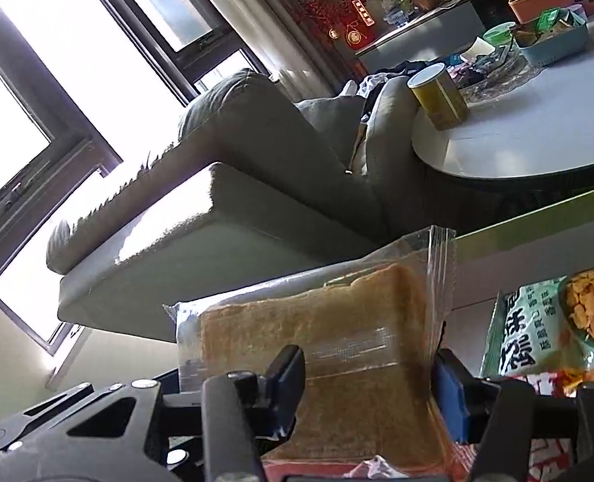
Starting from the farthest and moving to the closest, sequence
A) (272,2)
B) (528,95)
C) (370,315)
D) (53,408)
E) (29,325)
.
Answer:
(272,2) > (29,325) > (528,95) > (53,408) > (370,315)

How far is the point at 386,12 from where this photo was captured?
2.06m

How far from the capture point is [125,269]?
1.884 ft

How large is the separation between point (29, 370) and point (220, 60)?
5.384ft

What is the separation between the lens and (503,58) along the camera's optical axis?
0.82 meters

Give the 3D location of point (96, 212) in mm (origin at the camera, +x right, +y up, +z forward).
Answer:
(-322, 46, 647)

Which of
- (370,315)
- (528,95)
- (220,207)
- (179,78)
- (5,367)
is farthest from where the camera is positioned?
(179,78)

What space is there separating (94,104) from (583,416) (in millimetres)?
1690

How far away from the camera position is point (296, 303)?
0.15 m

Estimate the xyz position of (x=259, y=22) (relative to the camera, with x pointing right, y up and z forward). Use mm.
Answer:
(-221, 1104, 2031)

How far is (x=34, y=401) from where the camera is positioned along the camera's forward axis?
2.939ft

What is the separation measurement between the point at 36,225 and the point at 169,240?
35.16 inches

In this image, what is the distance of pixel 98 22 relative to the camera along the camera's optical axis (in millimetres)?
1556

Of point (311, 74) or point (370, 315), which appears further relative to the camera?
point (311, 74)

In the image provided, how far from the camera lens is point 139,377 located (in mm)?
1159

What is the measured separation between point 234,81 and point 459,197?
21.24 inches

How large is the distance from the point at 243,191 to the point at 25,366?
836mm

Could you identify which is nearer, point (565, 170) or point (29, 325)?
point (565, 170)

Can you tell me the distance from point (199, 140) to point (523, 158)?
1.494 ft

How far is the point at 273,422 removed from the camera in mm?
95

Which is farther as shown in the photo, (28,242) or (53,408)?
(28,242)

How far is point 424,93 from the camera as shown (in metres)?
0.78

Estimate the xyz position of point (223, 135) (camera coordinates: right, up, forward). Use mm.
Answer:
(-93, 129, 528)
